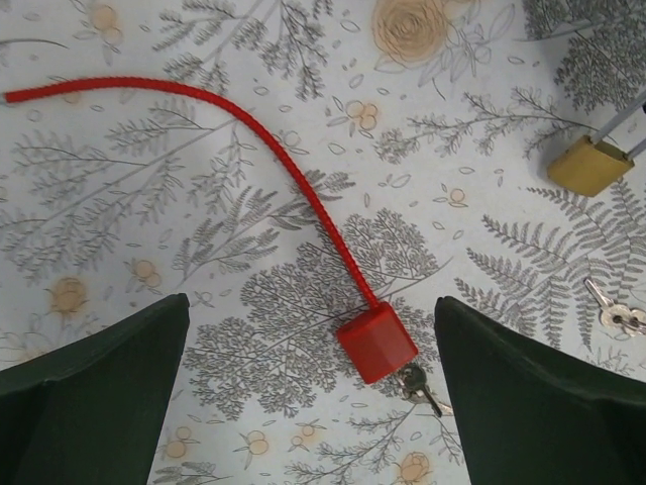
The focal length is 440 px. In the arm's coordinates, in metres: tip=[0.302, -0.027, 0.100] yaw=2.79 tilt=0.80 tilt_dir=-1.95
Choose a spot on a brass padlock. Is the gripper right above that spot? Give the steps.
Brass padlock: pixel (594, 162)
Going straight down, the gripper lands at: (309, 270)
Gap right in the picture ≈ 0.144 m
Gap up in the picture ≈ 0.058 m
Picture right, in the arm's axes = (cos(yaw), sin(yaw)) = (cos(2.79), sin(2.79)) = (-0.939, 0.344)
Picture up, in the arm's axes = (-sin(yaw), cos(yaw)) = (-0.344, -0.939)
Move = gap right * picture right + gap up * picture up = 0.144 * (-0.939, 0.344) + 0.058 * (-0.344, -0.939) = (-0.155, -0.005) m
New position = tip + move = (0.302, -0.027) + (-0.155, -0.005) = (0.147, -0.032) m
Length of the move = sqrt((-0.155)^2 + (-0.005)^2) = 0.155 m
Lined up (within 0.02 m)? 0.155 >= 0.02, so no
